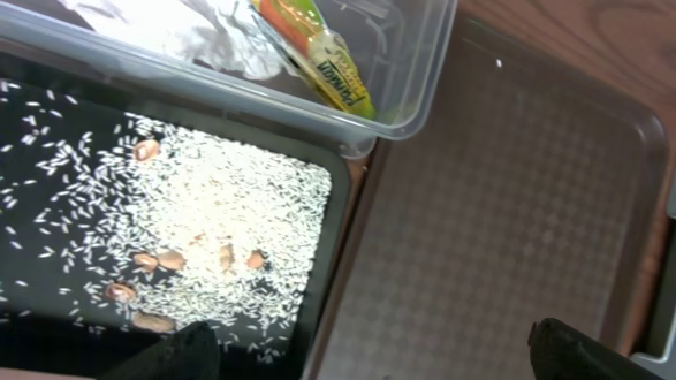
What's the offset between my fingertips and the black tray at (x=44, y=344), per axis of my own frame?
left: 9 inches; down: 5 inches; forward: 5 inches
